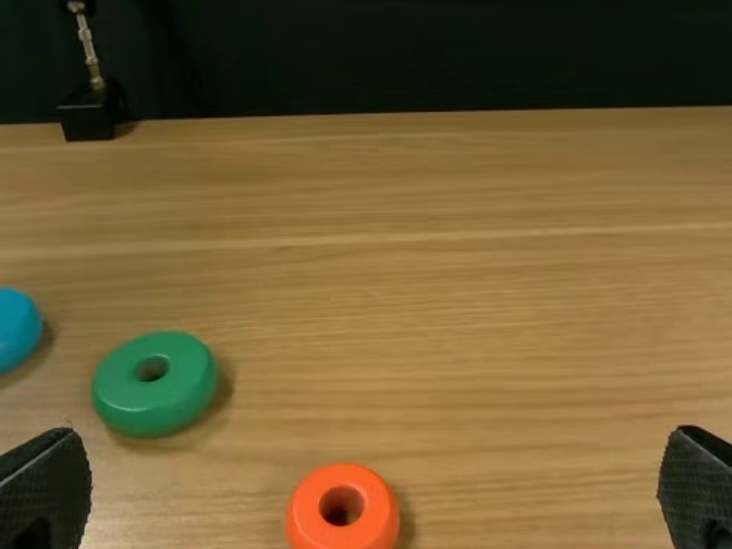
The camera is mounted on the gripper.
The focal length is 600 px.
Measured from the camera, the closer of the surface at <485, 330> and the surface at <260, 40> is the surface at <485, 330>.
The distance from the camera to the surface at <224, 286> is 37.5 cm.
Depth comparison of the surface at <375, 324> and the surface at <536, 166>: the farther is the surface at <536, 166>.
Between the surface at <275, 313> and the surface at <102, 548>, the one that comes first in depth is the surface at <102, 548>.
The distance separating the surface at <485, 330> and the surface at <102, 548> is roughly 21.2 cm.
